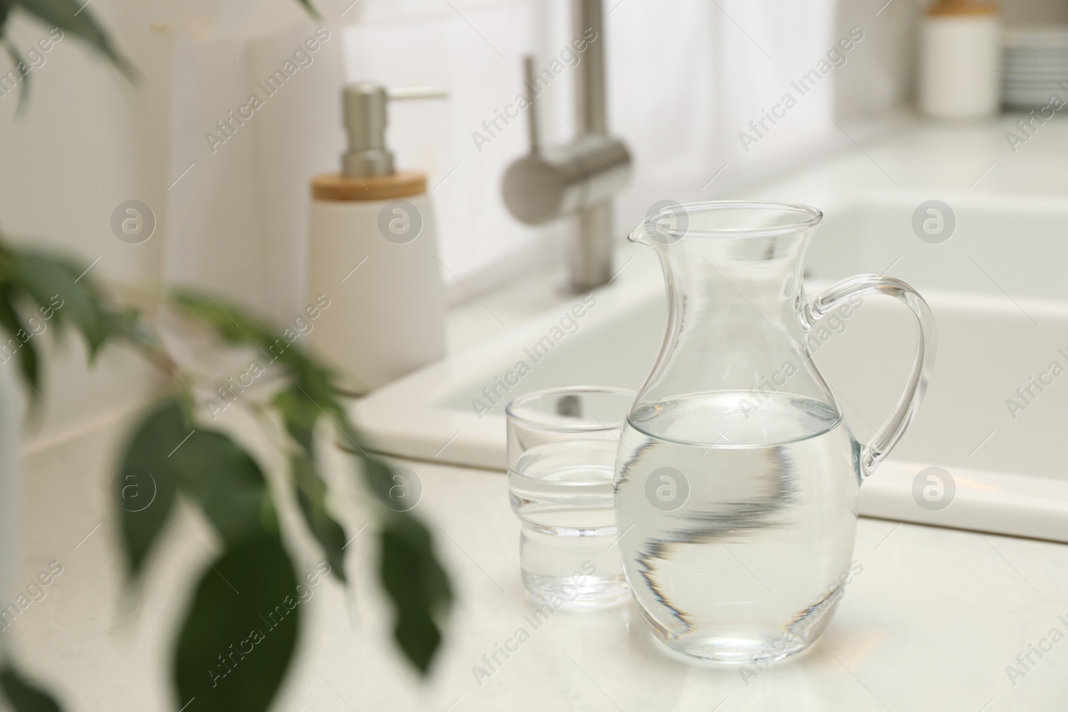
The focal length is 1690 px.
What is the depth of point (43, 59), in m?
1.071
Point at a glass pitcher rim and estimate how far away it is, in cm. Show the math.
Location: (729, 231)
Opposite edges: (627, 237), (822, 213)
Apparent size = √((822 - 627)² + (237 - 213)²) = 196 px
True size ≈ 9.0 cm
Distance = focal length × true size / apparent size = 1690 × 9.0 / 196 = 77.6 cm
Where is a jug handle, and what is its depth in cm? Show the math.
Location: (918, 362)
Opposite edges: (868, 274), (900, 439)
Apparent size = √((900 - 868)² + (439 - 274)²) = 168 px
True size ≈ 7.8 cm
Distance = focal length × true size / apparent size = 1690 × 7.8 / 168 = 78.5 cm
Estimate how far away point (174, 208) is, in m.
1.160
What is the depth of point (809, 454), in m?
0.729
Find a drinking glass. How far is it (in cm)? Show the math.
Location: (567, 493)
Opposite edges: (563, 389), (571, 606)
Apparent size = √((571 - 563)² + (606 - 389)²) = 217 px
True size ≈ 10.8 cm
Distance = focal length × true size / apparent size = 1690 × 10.8 / 217 = 84.1 cm
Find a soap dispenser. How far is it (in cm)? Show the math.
Location: (374, 254)
Opposite edges: (370, 83), (376, 386)
Apparent size = √((376 - 370)² + (386 - 83)²) = 303 px
True size ≈ 20.7 cm
Distance = focal length × true size / apparent size = 1690 × 20.7 / 303 = 115.5 cm
